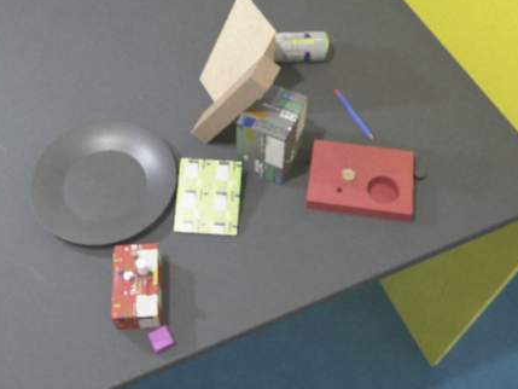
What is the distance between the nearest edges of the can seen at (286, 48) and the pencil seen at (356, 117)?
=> about 6.7 cm
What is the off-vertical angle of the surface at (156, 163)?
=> about 68 deg
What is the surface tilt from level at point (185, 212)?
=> about 17 deg
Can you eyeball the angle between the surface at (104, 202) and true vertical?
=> about 90 deg
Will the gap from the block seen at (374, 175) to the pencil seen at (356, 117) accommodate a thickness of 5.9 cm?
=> no
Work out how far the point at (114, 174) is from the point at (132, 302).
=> about 25.8 cm
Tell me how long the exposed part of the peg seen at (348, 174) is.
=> about 1.0 cm
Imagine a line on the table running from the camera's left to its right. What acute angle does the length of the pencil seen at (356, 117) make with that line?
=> about 63 deg
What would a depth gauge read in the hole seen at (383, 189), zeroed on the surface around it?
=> about 2.4 cm
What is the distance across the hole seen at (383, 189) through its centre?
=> about 5.2 cm
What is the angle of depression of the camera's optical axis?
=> about 59 deg
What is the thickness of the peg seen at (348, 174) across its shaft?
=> about 2.0 cm
